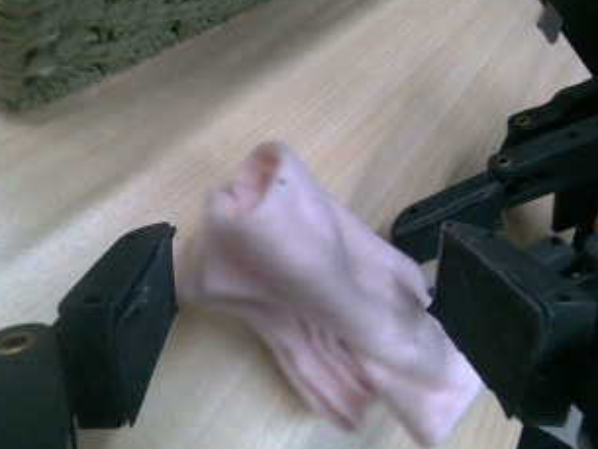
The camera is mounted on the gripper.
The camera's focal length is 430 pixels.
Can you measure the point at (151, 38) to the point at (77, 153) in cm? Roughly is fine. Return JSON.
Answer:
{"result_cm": 4}
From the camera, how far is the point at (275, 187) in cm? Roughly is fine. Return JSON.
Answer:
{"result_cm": 9}
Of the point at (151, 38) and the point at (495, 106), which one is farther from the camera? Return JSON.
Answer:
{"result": "point at (495, 106)"}
